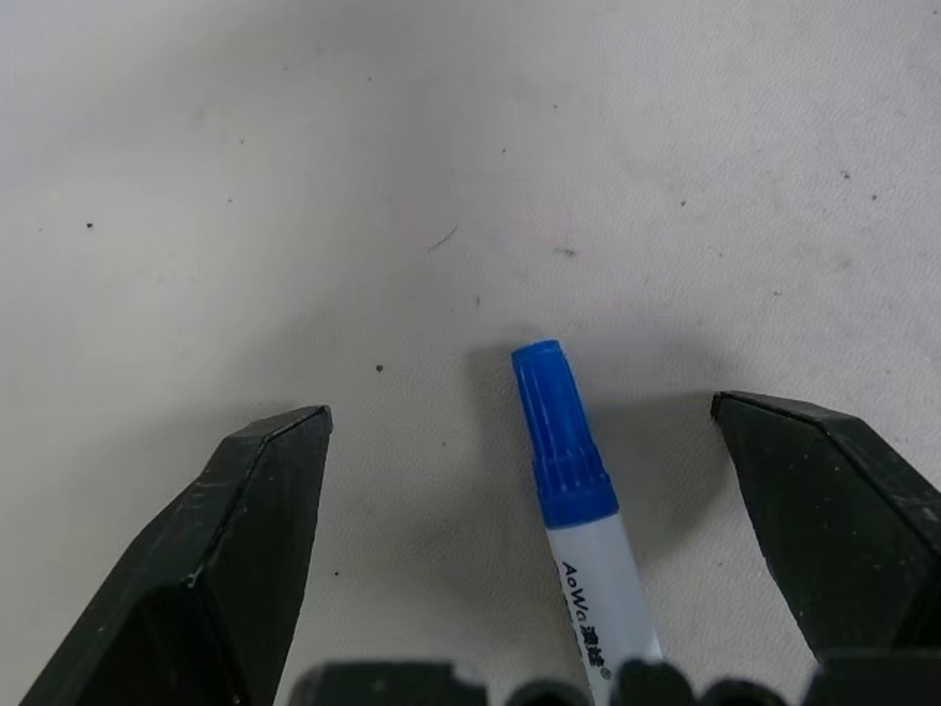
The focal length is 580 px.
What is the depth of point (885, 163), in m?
0.108
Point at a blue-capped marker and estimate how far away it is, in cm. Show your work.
Pixel: (593, 552)
Endpoints: (547, 530), (618, 510)
Span in the image = sqrt((618 - 547)**2 + (530 - 510)**2) = 74 px
Actual span ~ 1.2 cm
Distance = focal length * actual span / span in the image = 580 * 1.2 / 74 = 9.4 cm
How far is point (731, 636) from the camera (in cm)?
9.8
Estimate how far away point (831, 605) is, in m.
0.073
